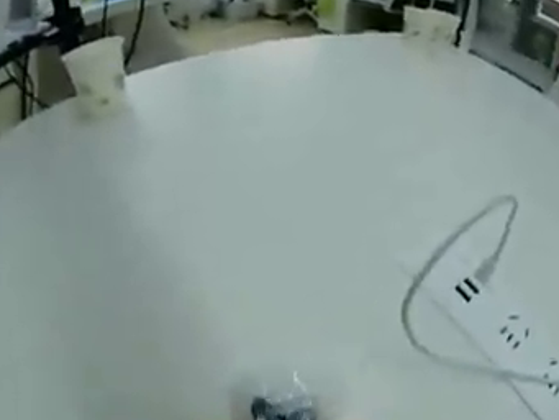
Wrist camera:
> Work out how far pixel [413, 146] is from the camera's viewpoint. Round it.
31 centimetres.
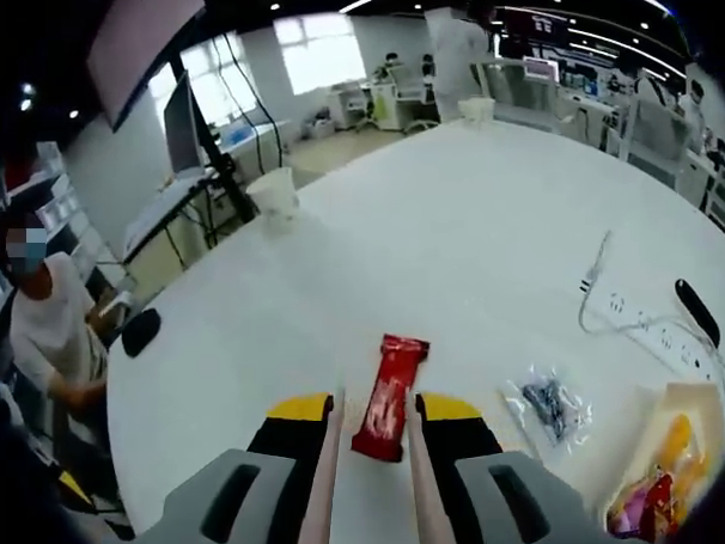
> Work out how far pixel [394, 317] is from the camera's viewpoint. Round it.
22 centimetres.
